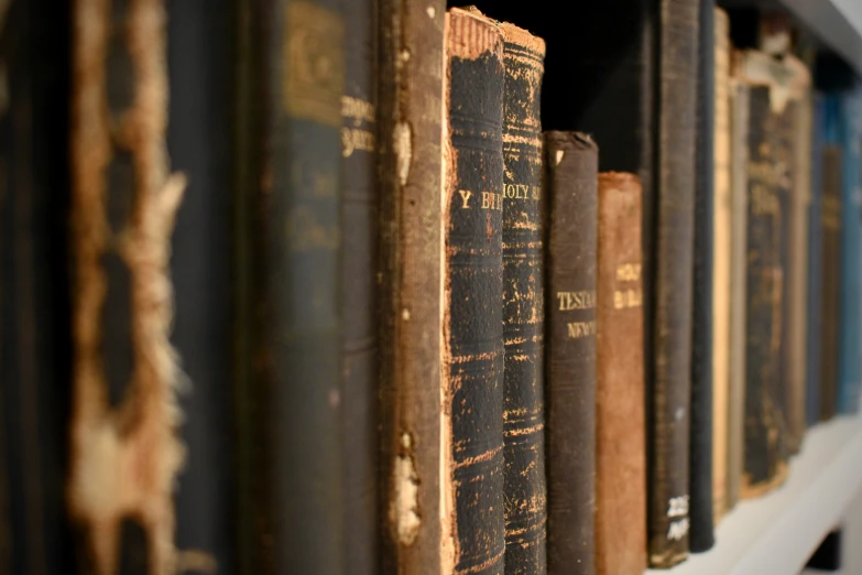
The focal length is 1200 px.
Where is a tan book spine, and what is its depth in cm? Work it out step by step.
Position in the image: (721, 273)
Endpoints: (717, 520), (721, 13)
Size in pixels = sqrt((721 - 717)**2 + (520 - 13)**2) = 507 px
Physical size ~ 22.9 cm
Distance from the camera = focal length * physical size / size in pixels = 1200 * 22.9 / 507 = 54.2 cm
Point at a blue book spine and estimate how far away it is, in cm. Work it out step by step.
Position in the image: (815, 261)
Endpoints: (811, 423), (818, 93)
Size in pixels = sqrt((818 - 811)**2 + (423 - 93)**2) = 330 px
Physical size ~ 19.2 cm
Distance from the camera = focal length * physical size / size in pixels = 1200 * 19.2 / 330 = 69.8 cm
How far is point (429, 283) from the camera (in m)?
0.36
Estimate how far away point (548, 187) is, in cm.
43.4
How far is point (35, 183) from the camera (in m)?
0.31
